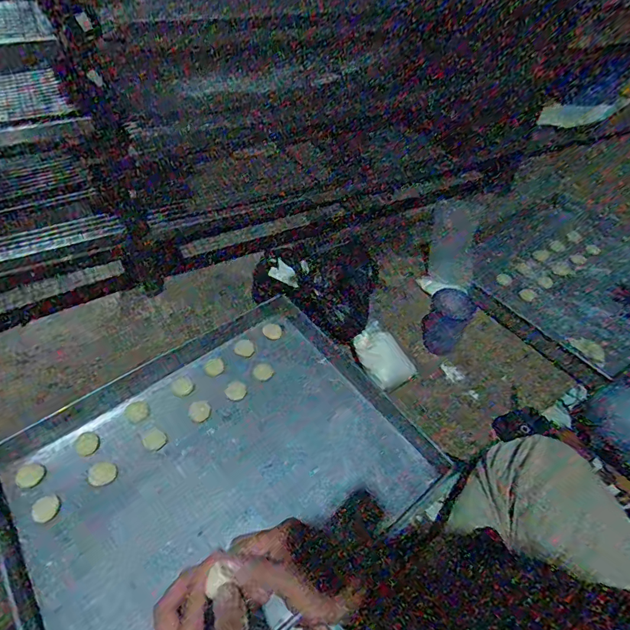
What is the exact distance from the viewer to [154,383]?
2.302 feet

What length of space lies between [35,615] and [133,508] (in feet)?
0.475

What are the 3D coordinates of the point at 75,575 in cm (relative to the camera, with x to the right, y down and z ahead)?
(-29.3, 31.9, 53.5)

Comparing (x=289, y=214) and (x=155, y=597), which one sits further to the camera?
(x=289, y=214)

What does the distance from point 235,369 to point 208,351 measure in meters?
0.056

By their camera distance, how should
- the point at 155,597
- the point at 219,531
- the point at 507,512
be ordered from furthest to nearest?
the point at 219,531
the point at 155,597
the point at 507,512

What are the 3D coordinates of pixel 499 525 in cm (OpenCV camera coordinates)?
(19.4, 22.0, 45.8)

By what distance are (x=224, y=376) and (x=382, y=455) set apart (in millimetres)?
283

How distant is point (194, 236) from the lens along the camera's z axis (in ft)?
2.744

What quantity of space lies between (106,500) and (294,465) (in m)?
0.261

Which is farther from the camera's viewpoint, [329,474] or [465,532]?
[329,474]

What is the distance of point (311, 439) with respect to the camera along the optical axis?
0.666 m

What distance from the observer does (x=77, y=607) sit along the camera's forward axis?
1.679 ft

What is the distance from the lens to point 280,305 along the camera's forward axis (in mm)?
801

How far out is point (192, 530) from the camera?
1.931 feet

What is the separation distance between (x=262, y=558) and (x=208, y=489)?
118 millimetres

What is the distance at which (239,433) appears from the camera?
676mm

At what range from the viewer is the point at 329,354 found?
0.734 m

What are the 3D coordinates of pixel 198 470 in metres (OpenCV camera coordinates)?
(-0.170, 0.228, 0.639)

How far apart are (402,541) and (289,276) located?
0.473 metres

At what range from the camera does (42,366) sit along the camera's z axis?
746 mm

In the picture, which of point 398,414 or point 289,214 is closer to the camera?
point 398,414

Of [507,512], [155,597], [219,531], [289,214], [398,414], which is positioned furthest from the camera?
[289,214]
